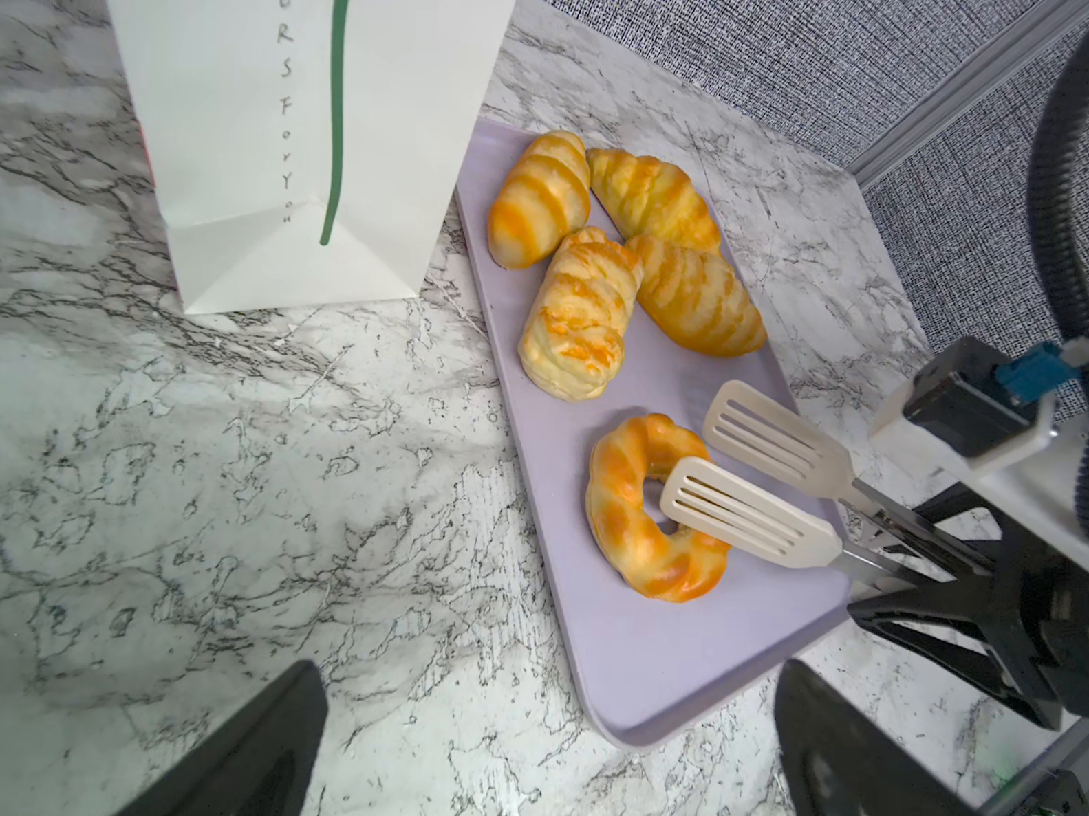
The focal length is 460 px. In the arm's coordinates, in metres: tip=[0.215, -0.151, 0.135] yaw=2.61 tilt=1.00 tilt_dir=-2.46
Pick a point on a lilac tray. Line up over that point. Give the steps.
Lilac tray: pixel (665, 660)
Spot straight below the gripper: (394, 671)
Gap right in the picture ~ 0.148 m
Gap up in the picture ~ 0.002 m
Picture right, in the arm's axes = (cos(yaw), sin(yaw)) = (cos(2.61), sin(2.61)) = (-0.862, 0.507)
Picture up, in the arm's axes = (-sin(yaw), cos(yaw)) = (-0.507, -0.862)
Move = gap right * picture right + gap up * picture up = 0.148 * (-0.862, 0.507) + 0.002 * (-0.507, -0.862) = (-0.129, 0.073) m
Target = tip + move = (0.215, -0.151) + (-0.129, 0.073) = (0.086, -0.078) m
Distance to move = sqrt((-0.129)**2 + 0.073**2) = 0.148 m
Lined up to begin with (within 0.02 m)? 0.148 >= 0.02, so no
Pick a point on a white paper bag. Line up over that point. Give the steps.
White paper bag: pixel (234, 78)
Spot straight below the gripper: (394, 671)
Gap right in the picture ~ -0.090 m
Gap up in the picture ~ 0.150 m
Picture right, in the arm's axes = (cos(yaw), sin(yaw)) = (cos(2.61), sin(2.61)) = (-0.862, 0.507)
Picture up, in the arm's axes = (-sin(yaw), cos(yaw)) = (-0.507, -0.862)
Move = gap right * picture right + gap up * picture up = -0.090 * (-0.862, 0.507) + 0.150 * (-0.507, -0.862) = (0.002, -0.175) m
Target = tip + move = (0.215, -0.151) + (0.002, -0.175) = (0.217, -0.326) m
Distance to move = sqrt(0.002**2 + (-0.175)**2) = 0.175 m
Lined up to begin with (within 0.02 m)? 0.175 >= 0.02, so no
